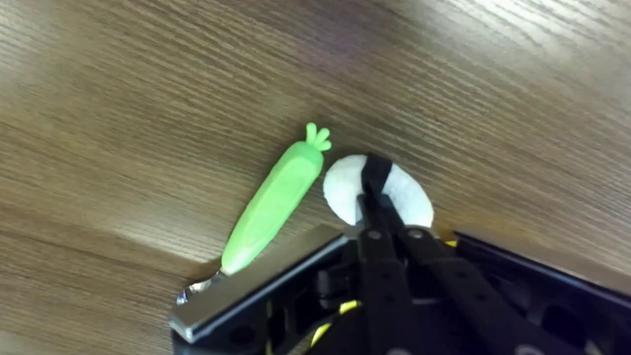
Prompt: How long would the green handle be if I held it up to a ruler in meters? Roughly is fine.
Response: 0.10 meters

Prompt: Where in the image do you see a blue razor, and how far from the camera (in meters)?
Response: Not found

